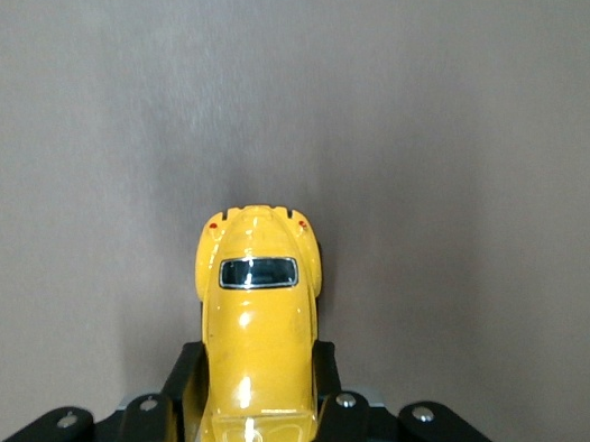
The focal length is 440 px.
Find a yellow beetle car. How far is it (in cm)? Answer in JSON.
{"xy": [258, 273], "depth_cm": 14.4}
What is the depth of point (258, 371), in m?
0.139
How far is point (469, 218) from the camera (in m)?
0.179
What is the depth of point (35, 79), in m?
0.170
